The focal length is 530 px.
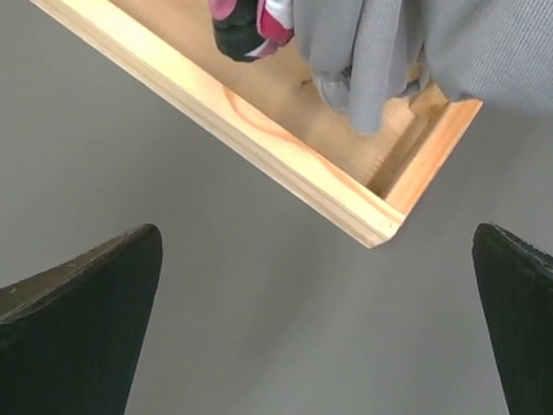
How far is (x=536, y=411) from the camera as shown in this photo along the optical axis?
0.346ft

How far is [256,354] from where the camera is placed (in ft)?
1.05

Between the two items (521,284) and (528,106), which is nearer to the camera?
(521,284)

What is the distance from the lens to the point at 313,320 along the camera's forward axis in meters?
0.33

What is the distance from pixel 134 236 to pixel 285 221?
0.20 m

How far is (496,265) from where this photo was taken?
128 mm

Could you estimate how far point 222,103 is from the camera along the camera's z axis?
296 mm

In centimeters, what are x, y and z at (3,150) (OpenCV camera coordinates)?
(-16.6, -3.5, 33.4)

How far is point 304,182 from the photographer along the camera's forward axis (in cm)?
30.1

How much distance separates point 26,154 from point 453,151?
0.28 meters

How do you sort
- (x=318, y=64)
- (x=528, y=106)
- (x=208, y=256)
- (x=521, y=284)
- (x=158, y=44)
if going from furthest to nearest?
1. (x=208, y=256)
2. (x=158, y=44)
3. (x=318, y=64)
4. (x=528, y=106)
5. (x=521, y=284)

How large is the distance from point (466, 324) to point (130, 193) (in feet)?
0.74

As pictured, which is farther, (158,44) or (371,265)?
(371,265)

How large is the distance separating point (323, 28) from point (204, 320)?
0.21 meters

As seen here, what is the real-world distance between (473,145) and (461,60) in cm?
21.7

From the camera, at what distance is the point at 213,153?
34.0 centimetres

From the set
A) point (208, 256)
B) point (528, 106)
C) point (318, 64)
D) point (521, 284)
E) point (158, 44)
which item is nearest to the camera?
point (521, 284)

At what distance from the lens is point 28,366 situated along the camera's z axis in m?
0.09

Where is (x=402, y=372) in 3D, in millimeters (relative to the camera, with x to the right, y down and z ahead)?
(77, 101, 322)

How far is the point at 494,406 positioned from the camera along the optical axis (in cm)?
32.1

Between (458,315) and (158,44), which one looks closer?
(158,44)

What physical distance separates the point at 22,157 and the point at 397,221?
22.9cm

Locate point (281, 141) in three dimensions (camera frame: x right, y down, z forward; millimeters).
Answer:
(3, -37, 293)
